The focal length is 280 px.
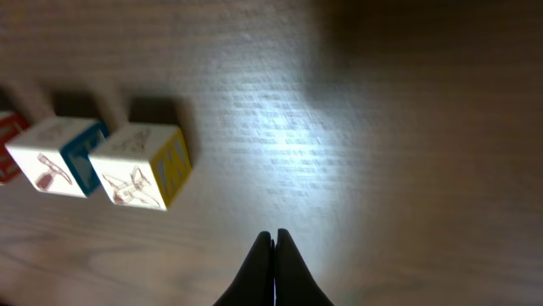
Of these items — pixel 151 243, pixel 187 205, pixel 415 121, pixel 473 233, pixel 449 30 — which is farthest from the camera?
pixel 151 243

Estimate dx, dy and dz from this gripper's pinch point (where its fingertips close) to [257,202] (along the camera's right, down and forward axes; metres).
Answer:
(-0.006, -0.006, 0.062)

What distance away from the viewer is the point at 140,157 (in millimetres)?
116

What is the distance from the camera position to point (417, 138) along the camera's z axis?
115 millimetres

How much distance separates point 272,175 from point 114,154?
0.074 meters

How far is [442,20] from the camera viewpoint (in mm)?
89

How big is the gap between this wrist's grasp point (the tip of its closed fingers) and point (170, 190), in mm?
61

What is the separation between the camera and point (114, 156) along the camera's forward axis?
0.116m

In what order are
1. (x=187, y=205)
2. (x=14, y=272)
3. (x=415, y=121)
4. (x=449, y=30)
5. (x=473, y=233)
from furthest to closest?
(x=14, y=272) > (x=187, y=205) > (x=473, y=233) > (x=415, y=121) > (x=449, y=30)

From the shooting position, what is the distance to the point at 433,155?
0.118 metres

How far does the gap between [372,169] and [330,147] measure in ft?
0.074

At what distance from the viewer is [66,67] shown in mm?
129

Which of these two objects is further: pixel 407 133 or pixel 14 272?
pixel 14 272

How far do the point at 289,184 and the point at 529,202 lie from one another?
4.25 inches

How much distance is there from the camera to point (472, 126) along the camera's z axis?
107 millimetres

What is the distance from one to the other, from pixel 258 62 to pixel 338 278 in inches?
5.93

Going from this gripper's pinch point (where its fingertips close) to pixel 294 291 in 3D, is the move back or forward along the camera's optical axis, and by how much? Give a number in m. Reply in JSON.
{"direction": "back", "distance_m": 0.038}

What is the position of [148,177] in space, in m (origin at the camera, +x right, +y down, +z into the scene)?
(-0.052, 0.011, 0.118)

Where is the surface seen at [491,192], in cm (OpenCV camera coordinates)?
(10.1, 1.8, 12.3)

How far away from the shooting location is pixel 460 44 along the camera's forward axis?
92mm

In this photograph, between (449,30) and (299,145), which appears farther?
(299,145)

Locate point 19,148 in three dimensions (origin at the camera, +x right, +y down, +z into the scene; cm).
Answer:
(-11.5, -0.2, 12.5)

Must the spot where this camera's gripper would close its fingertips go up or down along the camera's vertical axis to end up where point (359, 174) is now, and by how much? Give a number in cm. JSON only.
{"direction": "up", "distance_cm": 2.4}

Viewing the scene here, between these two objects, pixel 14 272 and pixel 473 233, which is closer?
pixel 473 233

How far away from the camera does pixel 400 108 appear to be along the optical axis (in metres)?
0.109

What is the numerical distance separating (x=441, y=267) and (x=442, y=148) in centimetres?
8.5

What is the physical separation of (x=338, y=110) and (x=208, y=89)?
0.057 m
